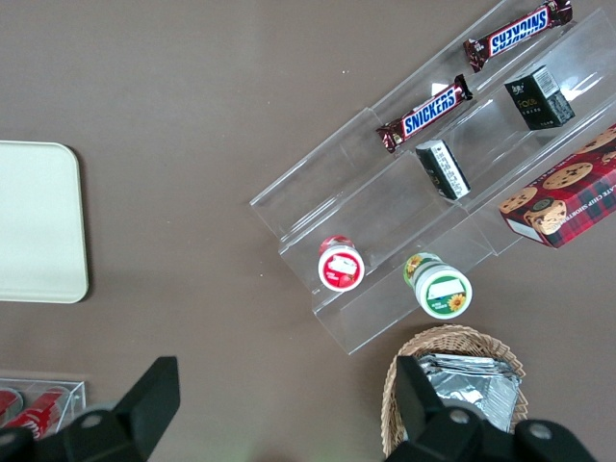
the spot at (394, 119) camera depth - 55 centimeters
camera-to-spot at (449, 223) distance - 51 centimeters
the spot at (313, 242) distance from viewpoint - 57 centimeters
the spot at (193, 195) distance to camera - 58 centimeters
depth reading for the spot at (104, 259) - 60 centimeters
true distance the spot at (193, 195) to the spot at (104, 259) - 18 centimeters
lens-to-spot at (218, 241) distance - 60 centimeters
